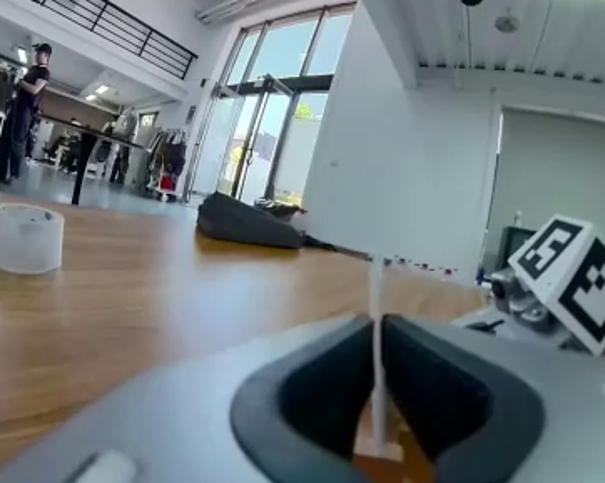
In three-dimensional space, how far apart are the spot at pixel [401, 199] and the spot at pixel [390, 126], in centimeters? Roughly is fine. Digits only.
97
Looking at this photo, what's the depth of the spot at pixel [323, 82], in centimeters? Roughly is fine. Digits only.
355
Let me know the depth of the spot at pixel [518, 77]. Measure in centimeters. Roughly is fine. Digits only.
178
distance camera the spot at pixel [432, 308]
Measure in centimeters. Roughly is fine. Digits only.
47
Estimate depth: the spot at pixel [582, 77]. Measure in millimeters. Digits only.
1272
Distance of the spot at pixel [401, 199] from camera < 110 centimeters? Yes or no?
no
